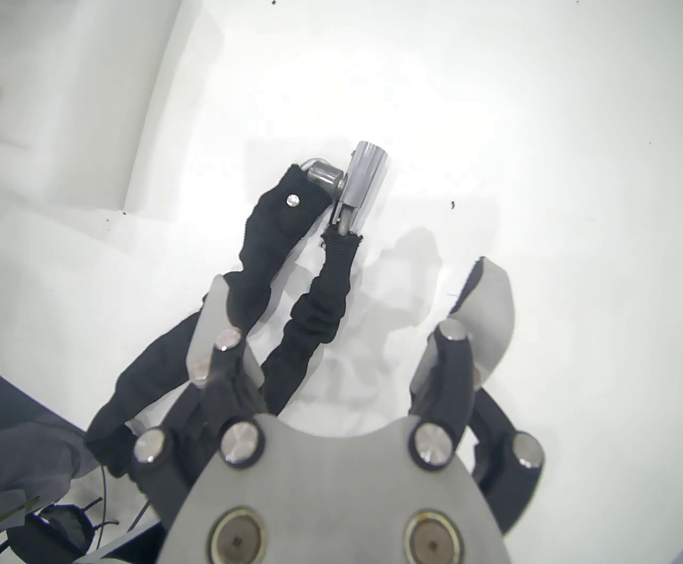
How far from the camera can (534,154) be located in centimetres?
14.4

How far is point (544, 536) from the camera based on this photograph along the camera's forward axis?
0.17 metres

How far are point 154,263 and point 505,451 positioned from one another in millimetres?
208

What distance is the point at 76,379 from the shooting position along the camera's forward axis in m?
0.19

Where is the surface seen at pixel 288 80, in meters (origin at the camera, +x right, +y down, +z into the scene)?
(-0.031, -0.115, 0.148)

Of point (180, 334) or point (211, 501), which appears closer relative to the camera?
point (211, 501)

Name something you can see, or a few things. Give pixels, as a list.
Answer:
- foam block (70, 95)

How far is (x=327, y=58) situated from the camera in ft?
0.47

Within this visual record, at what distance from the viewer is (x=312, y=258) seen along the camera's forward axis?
16.2 cm

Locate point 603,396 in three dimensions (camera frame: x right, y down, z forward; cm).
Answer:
(17.6, 8.3, 15.9)

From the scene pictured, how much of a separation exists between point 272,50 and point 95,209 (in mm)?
159

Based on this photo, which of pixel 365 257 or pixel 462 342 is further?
pixel 365 257

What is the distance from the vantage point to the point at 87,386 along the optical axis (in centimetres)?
19.0

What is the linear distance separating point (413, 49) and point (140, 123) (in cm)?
17.4

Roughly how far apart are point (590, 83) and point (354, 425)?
0.26 m

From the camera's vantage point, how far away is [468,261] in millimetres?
155

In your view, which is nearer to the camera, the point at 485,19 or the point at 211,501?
the point at 211,501

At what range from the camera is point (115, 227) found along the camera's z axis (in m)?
0.17
